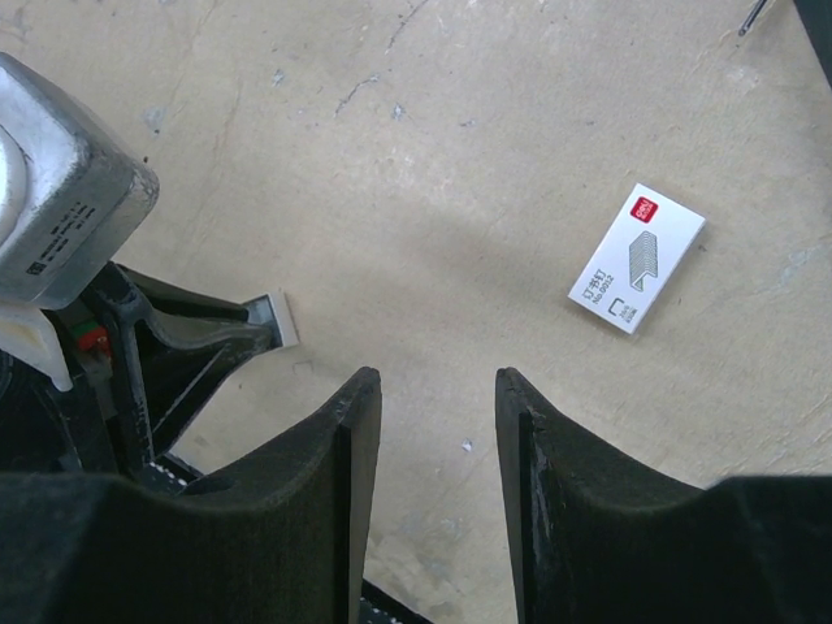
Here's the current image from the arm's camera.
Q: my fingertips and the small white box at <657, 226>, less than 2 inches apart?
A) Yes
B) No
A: B)
